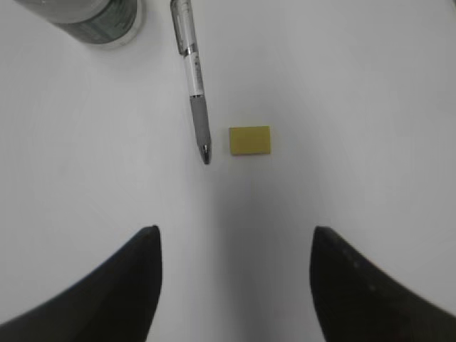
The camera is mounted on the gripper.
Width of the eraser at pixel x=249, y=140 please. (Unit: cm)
2cm
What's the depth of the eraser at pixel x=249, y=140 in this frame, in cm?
27cm
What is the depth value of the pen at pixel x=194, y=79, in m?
0.27m
